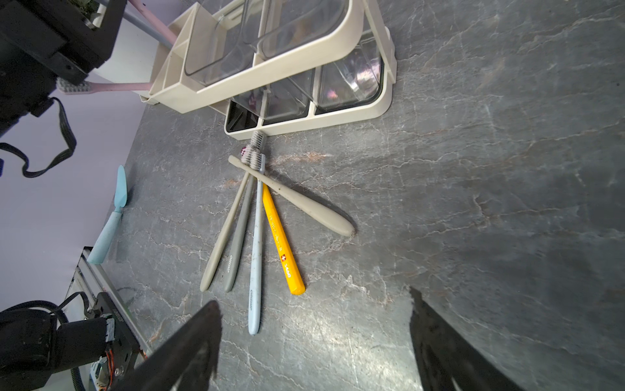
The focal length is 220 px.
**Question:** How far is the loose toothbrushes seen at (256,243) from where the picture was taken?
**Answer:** Approx. 24.2 cm

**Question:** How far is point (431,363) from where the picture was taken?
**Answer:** Approx. 14.6 cm

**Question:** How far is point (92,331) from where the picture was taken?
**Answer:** Approx. 35.3 cm

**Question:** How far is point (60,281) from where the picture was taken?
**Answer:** Approx. 54.6 cm

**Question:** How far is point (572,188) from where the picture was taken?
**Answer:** Approx. 13.2 cm

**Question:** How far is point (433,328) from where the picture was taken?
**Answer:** Approx. 9.0 cm

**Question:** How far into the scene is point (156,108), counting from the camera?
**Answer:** Approx. 52.9 cm

